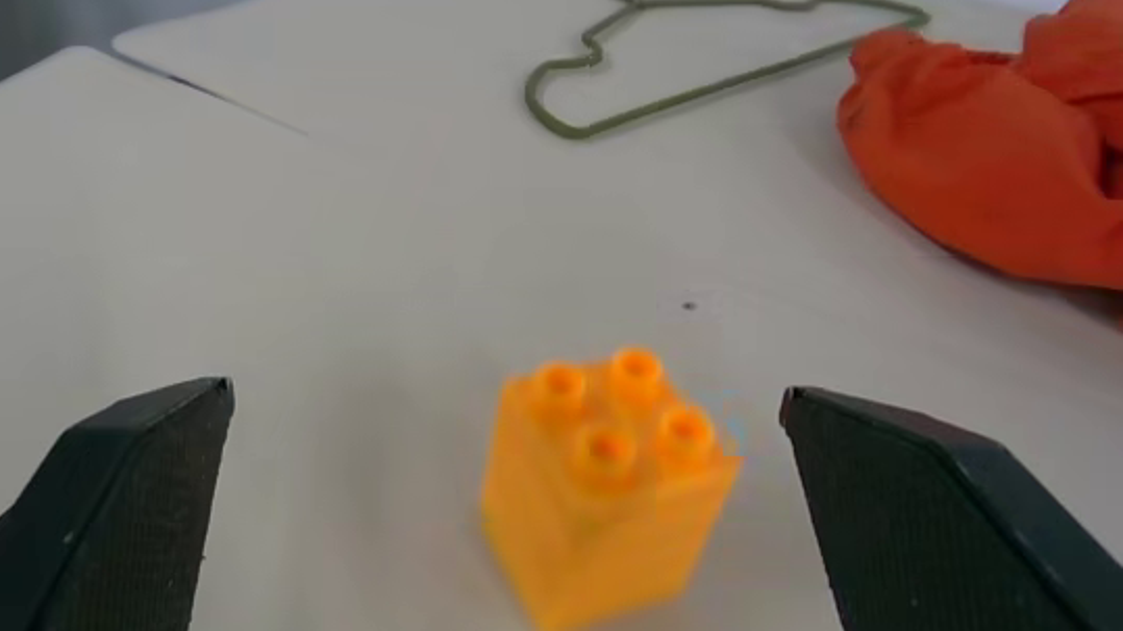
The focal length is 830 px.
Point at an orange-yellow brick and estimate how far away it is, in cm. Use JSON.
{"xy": [611, 475], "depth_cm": 13.7}
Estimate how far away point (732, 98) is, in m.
0.34
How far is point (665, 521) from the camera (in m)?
0.14
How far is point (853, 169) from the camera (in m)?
0.30
